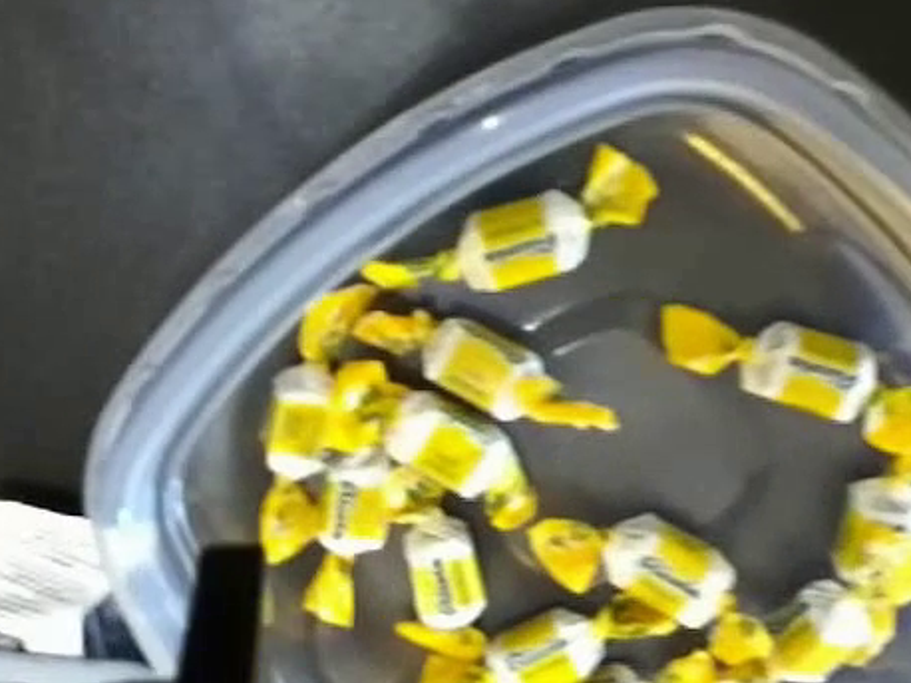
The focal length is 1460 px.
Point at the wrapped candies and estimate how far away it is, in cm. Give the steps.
Location: (665, 566)
Opposite edges: (550, 520), (721, 614)
Apparent size = √((721 − 550)² + (614 − 520)²) = 195 px
True size ≈ 4.1 cm
Depth = focal length × true size ÷ apparent size = 1460 × 4.1 ÷ 195 = 30.7 cm
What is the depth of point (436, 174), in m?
0.272
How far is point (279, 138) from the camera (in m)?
0.296
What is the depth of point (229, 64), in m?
0.291
